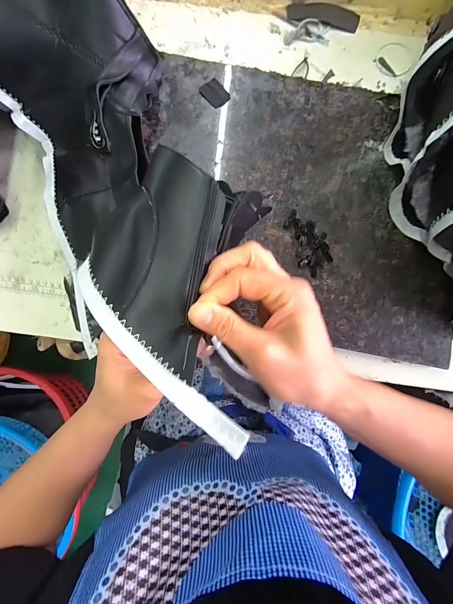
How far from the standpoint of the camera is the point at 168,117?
389 millimetres

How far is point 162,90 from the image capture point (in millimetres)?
391

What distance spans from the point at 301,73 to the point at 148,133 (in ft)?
0.78

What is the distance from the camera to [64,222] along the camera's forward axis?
1.120 feet

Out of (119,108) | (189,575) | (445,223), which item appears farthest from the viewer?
(119,108)

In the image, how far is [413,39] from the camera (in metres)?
0.42

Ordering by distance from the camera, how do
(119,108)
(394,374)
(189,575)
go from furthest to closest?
(394,374) > (119,108) > (189,575)

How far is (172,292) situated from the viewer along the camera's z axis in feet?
0.70

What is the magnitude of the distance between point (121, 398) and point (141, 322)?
6.3 centimetres

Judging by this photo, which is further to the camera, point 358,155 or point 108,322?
point 358,155

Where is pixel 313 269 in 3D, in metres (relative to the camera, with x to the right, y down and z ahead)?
(0.113, -0.042, 0.372)

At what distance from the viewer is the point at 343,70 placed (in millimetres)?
417

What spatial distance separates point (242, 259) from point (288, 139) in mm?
267

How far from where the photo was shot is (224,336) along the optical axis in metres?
0.20

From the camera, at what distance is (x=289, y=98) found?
1.280 ft

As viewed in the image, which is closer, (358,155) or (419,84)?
(419,84)

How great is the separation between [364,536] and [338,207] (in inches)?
13.65

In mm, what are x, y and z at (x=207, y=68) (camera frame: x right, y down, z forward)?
(-26, -323, 395)

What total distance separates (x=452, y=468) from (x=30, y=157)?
23.34 inches

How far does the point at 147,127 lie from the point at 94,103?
81 mm

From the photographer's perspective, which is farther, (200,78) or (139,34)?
(200,78)

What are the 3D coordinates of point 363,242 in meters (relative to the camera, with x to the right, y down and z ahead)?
(0.180, -0.078, 0.375)

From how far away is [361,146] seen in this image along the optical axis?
0.39m
